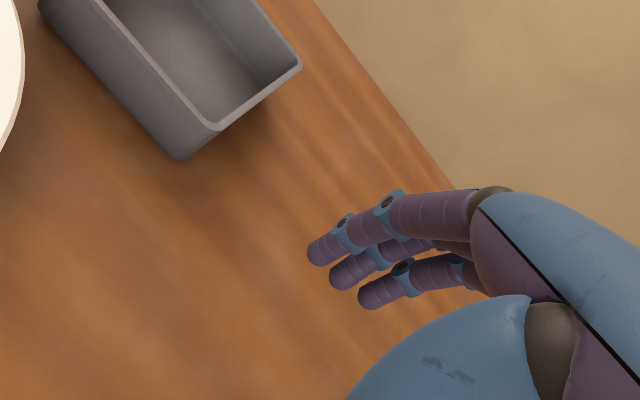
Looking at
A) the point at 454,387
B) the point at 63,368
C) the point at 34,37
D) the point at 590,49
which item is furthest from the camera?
the point at 590,49

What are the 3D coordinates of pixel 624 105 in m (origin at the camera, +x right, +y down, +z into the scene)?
(1.023, -0.317, 1.533)

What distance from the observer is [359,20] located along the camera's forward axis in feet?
5.687

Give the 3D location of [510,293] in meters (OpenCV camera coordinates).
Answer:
(0.040, 0.020, 0.097)

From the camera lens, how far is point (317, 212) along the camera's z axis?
357 mm

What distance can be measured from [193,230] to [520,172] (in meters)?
1.765

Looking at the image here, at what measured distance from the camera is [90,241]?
0.756 feet

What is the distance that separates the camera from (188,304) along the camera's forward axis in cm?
25.3

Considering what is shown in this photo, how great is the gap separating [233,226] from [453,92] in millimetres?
1608

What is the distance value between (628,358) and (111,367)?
21.3cm

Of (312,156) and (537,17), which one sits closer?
(312,156)

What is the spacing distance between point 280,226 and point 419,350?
0.242 m

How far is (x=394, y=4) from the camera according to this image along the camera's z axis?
65.02 inches

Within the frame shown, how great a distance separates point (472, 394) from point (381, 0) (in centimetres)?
176.8

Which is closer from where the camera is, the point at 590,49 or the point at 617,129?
the point at 590,49

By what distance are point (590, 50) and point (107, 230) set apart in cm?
167.1

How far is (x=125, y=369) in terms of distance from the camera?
0.715 feet

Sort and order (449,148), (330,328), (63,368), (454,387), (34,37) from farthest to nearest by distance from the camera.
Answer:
(449,148)
(330,328)
(34,37)
(63,368)
(454,387)

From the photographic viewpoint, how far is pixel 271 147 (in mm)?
351

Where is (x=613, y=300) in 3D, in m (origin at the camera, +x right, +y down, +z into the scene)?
(0.048, 0.016, 0.074)

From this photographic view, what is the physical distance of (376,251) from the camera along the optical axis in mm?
217

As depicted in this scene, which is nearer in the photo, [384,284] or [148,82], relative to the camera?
[384,284]

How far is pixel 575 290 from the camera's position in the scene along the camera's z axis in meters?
0.081
